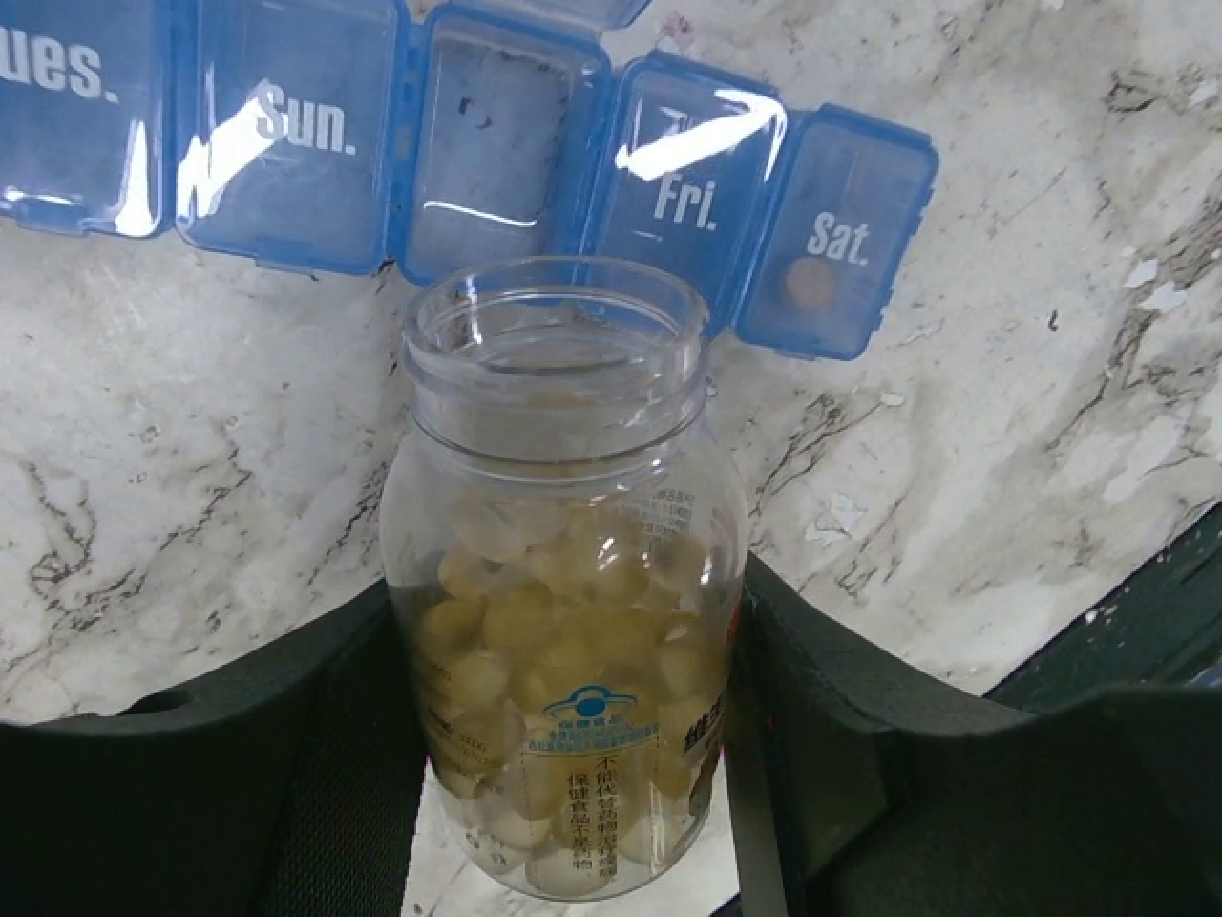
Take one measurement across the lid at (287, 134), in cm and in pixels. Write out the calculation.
Physical size ≈ 2.7 cm
Opposite edges: (178, 131), (390, 137)
Size in pixels = √((390 - 178)² + (137 - 131)²) = 212 px
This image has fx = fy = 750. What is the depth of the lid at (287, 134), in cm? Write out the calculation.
Distance from the camera = focal length × physical size / size in pixels = 750 × 2.7 / 212 = 9.6 cm
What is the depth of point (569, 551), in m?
0.086
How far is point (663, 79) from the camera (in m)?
0.108
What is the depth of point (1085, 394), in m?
0.183
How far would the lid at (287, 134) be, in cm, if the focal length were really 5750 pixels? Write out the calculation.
Distance from the camera = focal length × physical size / size in pixels = 5750 × 2.7 / 212 = 73.2 cm
